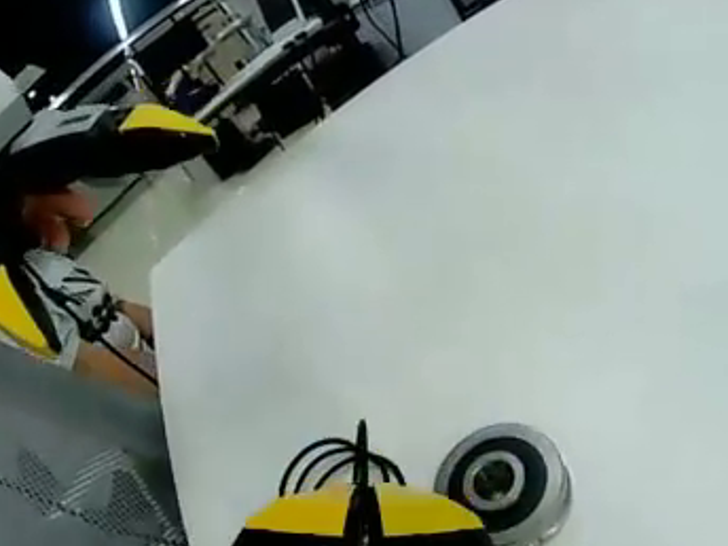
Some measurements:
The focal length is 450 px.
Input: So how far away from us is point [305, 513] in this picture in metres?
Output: 0.085
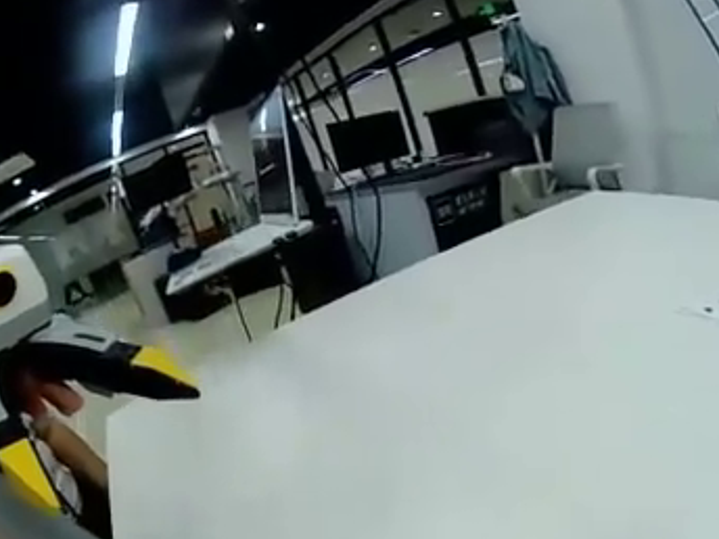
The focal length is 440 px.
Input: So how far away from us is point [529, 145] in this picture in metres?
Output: 2.402
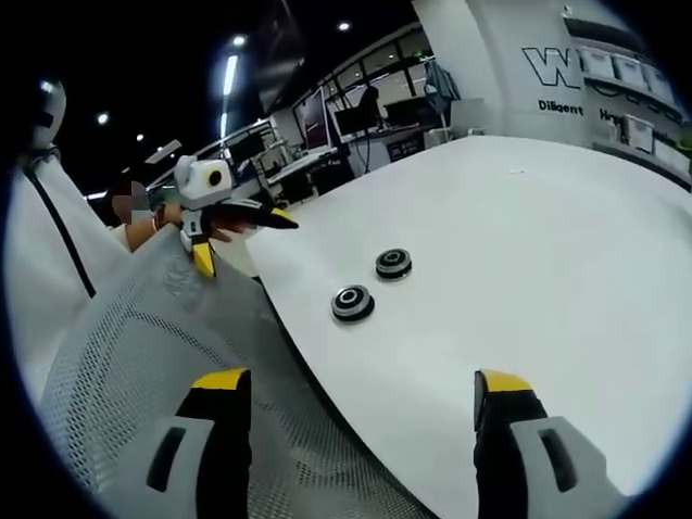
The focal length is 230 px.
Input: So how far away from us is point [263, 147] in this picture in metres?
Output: 3.355
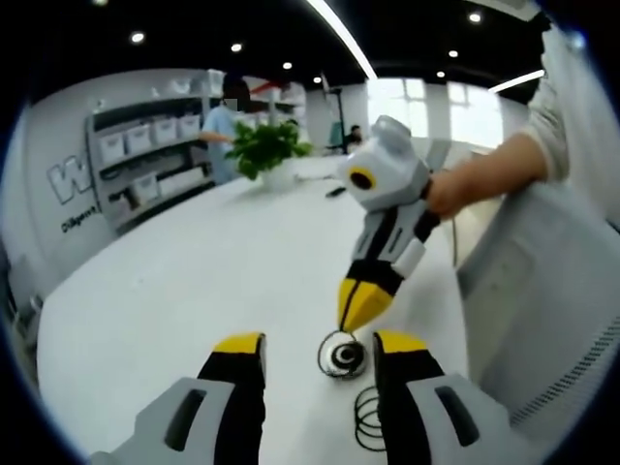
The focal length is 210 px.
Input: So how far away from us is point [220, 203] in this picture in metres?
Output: 0.793
